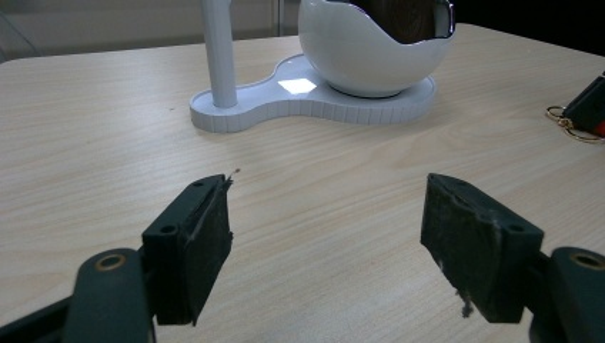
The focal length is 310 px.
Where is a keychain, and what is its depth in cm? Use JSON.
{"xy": [578, 117], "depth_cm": 27.4}
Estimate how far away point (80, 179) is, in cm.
19.5
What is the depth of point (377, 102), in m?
0.280
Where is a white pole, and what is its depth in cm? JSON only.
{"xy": [221, 40], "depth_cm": 22.5}
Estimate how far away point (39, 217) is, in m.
0.168
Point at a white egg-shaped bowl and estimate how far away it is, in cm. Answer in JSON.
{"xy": [370, 66], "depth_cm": 24.2}
